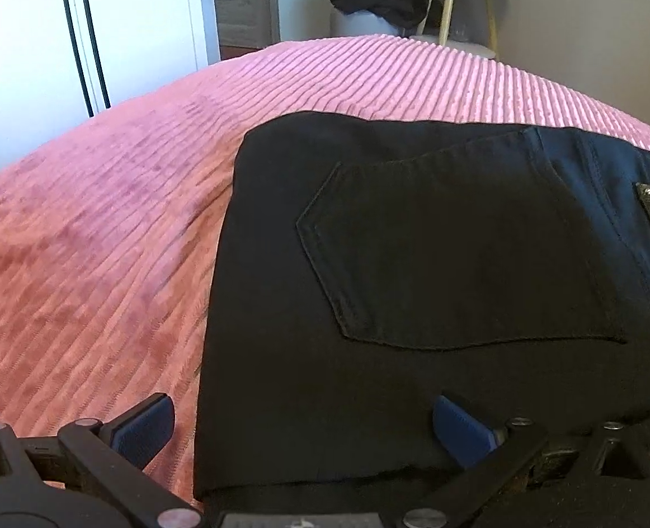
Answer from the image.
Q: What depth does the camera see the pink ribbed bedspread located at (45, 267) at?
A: 8.8 inches, roughly.
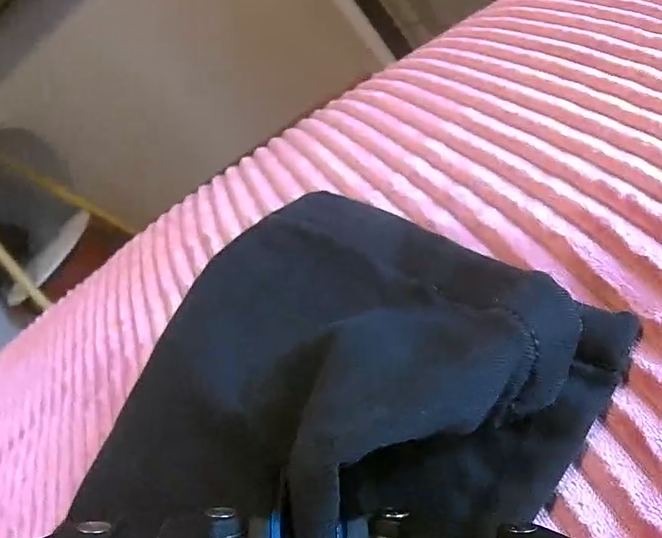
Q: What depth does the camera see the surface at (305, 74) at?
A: 68.7 inches, roughly.
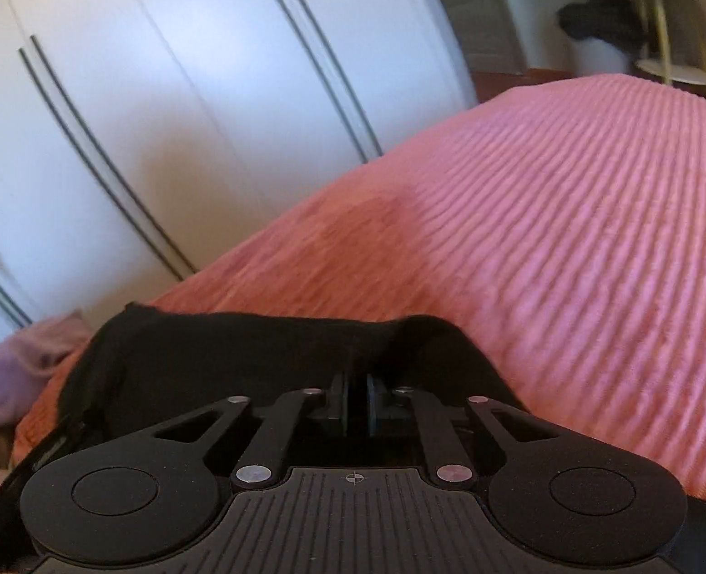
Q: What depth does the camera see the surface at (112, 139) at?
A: 35.6 inches, roughly.
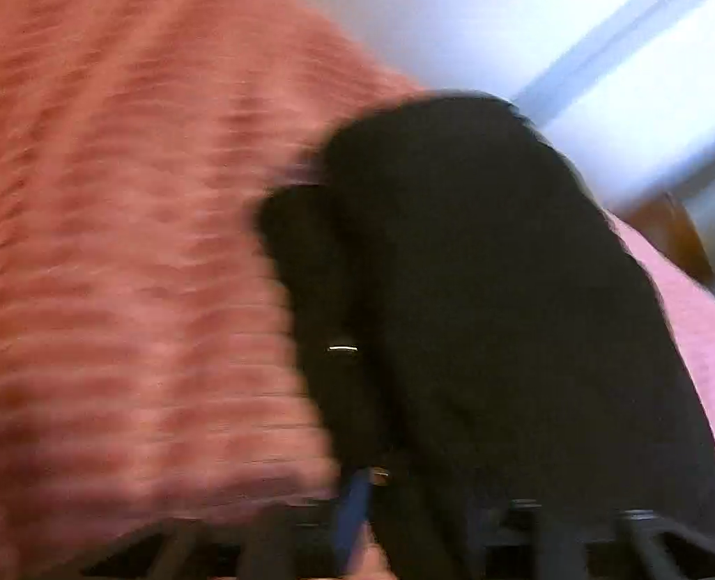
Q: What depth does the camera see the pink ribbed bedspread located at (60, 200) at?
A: 7.6 inches, roughly.
